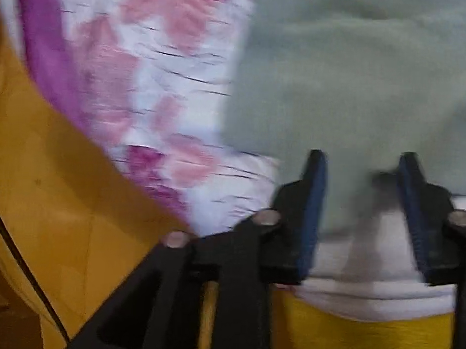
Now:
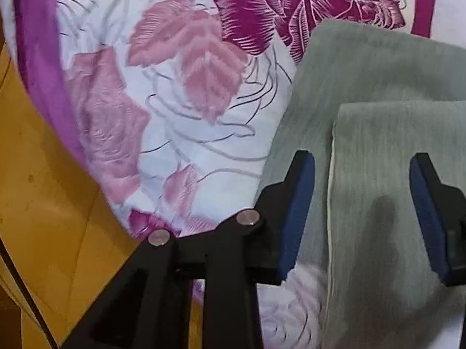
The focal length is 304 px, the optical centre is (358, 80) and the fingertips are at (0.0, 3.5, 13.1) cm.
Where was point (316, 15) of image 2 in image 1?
out of view
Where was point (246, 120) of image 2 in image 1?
[217, 51]
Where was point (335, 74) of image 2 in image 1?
[279, 6]
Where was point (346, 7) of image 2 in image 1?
out of view
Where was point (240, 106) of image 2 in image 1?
[211, 41]
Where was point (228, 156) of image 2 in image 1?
[204, 82]
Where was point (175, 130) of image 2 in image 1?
[160, 68]
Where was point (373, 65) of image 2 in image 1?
out of view
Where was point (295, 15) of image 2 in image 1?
out of view
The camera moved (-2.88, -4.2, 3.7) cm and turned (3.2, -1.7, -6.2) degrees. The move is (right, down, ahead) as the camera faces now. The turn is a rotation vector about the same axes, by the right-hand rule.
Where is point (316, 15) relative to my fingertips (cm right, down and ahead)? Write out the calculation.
In image 1: out of view, so can't triangulate
Depth ≈ 18.1 cm
Right of the camera ≈ -2.6 cm
Down from the camera ≈ -4.0 cm
Offset = (right, down, depth) - fingertips = (-2.6, -4.0, 18.1) - (0.0, 3.5, 13.1) = (-2.6, -7.5, 5.0) cm
Between the fingers? no
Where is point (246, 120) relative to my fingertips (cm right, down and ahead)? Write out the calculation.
In image 1: (217, 51)
Lens distortion: too large to triangulate
Depth ≈ 16.2 cm
Right of the camera ≈ -6.3 cm
Down from the camera ≈ 2.2 cm
Offset = (right, down, depth) - fingertips = (-6.3, 2.2, 16.2) - (0.0, 3.5, 13.1) = (-6.3, -1.3, 3.1) cm
Between the fingers? no
